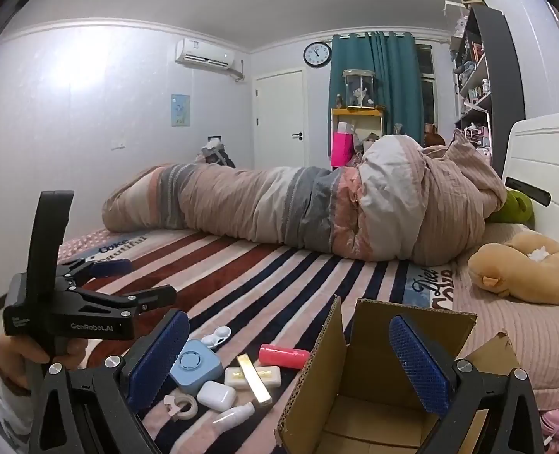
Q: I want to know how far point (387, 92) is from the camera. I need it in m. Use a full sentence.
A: Point (387, 92) has a depth from the camera of 2.31 meters.
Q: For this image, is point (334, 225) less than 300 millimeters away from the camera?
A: No
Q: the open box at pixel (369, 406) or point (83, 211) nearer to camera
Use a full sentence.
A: When the open box at pixel (369, 406) and point (83, 211) are compared by distance to the camera, the closer is the open box at pixel (369, 406).
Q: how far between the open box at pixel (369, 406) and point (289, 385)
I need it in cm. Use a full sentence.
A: The distance of the open box at pixel (369, 406) from point (289, 385) is about 12 centimeters.
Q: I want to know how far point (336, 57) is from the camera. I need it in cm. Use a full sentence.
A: Seen from the camera, point (336, 57) lies at a depth of 248 centimeters.
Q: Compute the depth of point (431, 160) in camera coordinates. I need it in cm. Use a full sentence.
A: From where the picture was taken, point (431, 160) is about 54 centimeters away.
